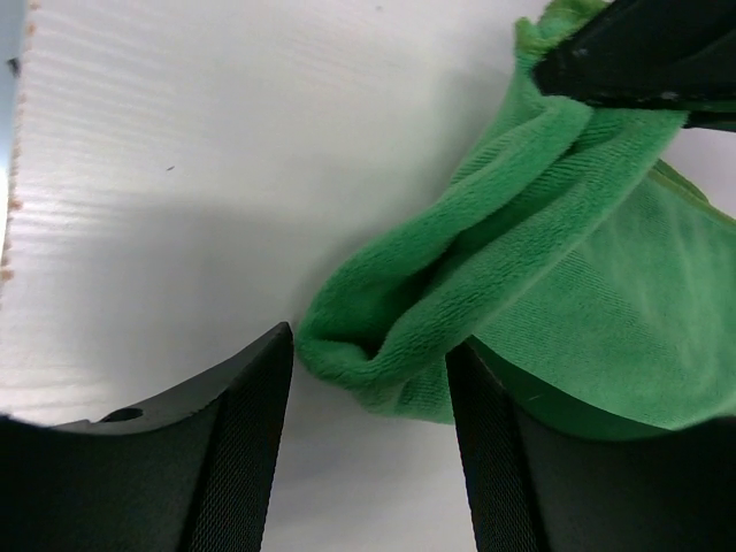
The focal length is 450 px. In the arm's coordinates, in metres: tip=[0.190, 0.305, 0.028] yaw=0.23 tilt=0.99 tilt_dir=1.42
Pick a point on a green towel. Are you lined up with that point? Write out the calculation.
Green towel: pixel (566, 250)
Where the gripper would land, going straight down: (369, 330)
Error right in the image ≈ 0.034 m
Error up in the image ≈ 0.024 m
Image right, in the arm's axes = (cos(yaw), sin(yaw)) = (cos(0.23), sin(0.23)) = (0.974, 0.228)
Image up, in the arm's axes = (-sin(yaw), cos(yaw)) = (-0.228, 0.974)
Move = error right * image right + error up * image up = 0.034 * (0.974, 0.228) + 0.024 * (-0.228, 0.974) = (0.028, 0.031) m
Goal = tip + move = (0.190, 0.305) + (0.028, 0.031) = (0.218, 0.336) m
Length of the move = sqrt(0.028^2 + 0.031^2) = 0.042 m
Lined up (within 0.02 m)? 0.042 >= 0.02, so no
